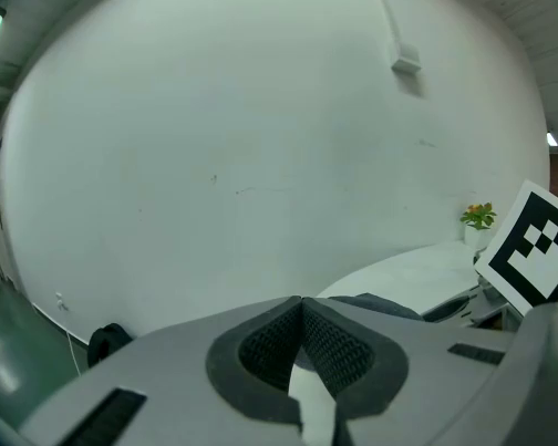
* **nearer of pixel <343, 288> and pixel <249, 143>:** Pixel <343, 288>.
* **camera range to pixel <203, 183>:** 39.3cm.
* **viewer distance to pixel <218, 220>:** 41.0cm.
* **direct distance pixel <343, 288>–pixel <257, 216>:** 25.1cm.
